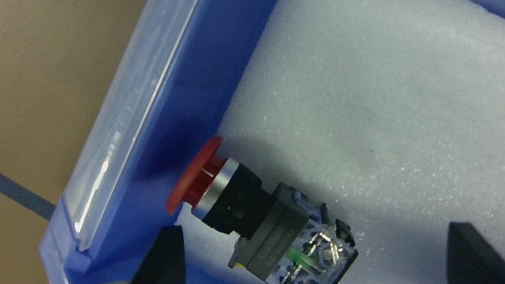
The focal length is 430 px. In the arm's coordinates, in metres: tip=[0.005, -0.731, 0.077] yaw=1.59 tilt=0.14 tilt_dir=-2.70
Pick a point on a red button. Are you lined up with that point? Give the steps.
Red button: pixel (257, 223)
Spot straight below the gripper: (312, 217)
Error right in the picture ≈ -0.023 m
Error up in the picture ≈ -0.003 m
Picture right, in the arm's axes = (cos(yaw), sin(yaw)) = (cos(1.59), sin(1.59)) = (-0.019, 1.000)
Picture up, in the arm's axes = (-sin(yaw), cos(yaw)) = (-1.000, -0.019)
Move = error right × picture right + error up × picture up = -0.023 × (-0.019, 1.000) + (-0.003) × (-1.000, -0.019) = (0.003, -0.023) m
New position = tip + move = (0.005, -0.731) + (0.003, -0.023) = (0.008, -0.754) m
Distance to move = √(0.003² + (-0.023)²) = 0.023 m
Lined up (within 0.02 m)? 0.023 ≥ 0.02, so no
